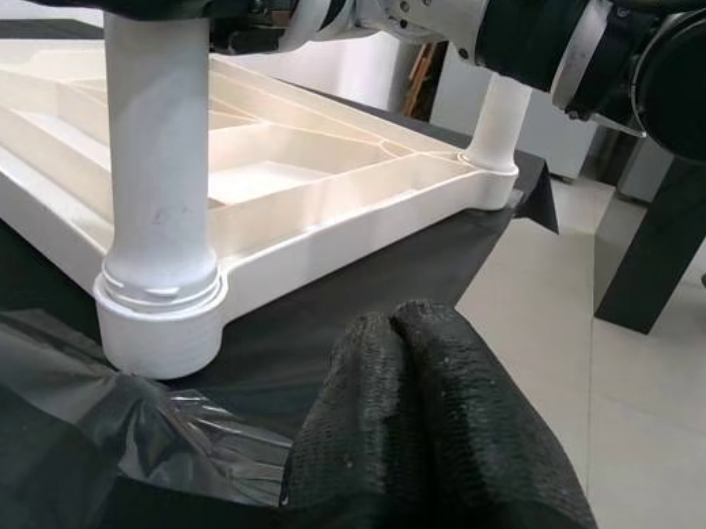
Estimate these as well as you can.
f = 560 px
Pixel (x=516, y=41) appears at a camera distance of 9 inches.
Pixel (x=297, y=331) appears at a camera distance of 11 inches.
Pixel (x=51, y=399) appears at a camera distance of 8 inches.
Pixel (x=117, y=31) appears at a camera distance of 7 inches.
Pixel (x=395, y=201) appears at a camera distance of 15 inches.
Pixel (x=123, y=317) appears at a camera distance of 9 inches.
